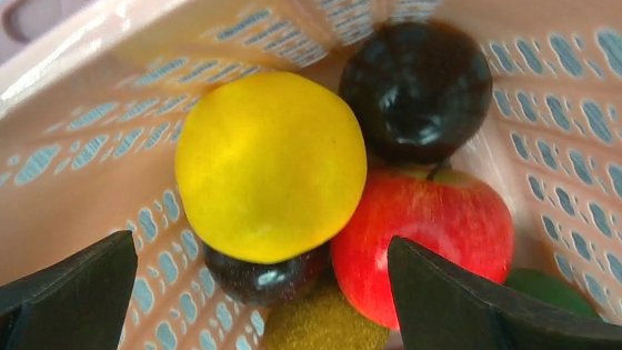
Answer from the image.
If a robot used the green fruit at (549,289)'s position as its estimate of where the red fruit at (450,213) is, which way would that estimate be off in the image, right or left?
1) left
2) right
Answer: 2
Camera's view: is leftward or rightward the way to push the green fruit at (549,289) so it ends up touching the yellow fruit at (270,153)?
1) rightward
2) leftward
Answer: 2
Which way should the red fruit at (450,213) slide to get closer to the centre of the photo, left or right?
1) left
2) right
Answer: 1
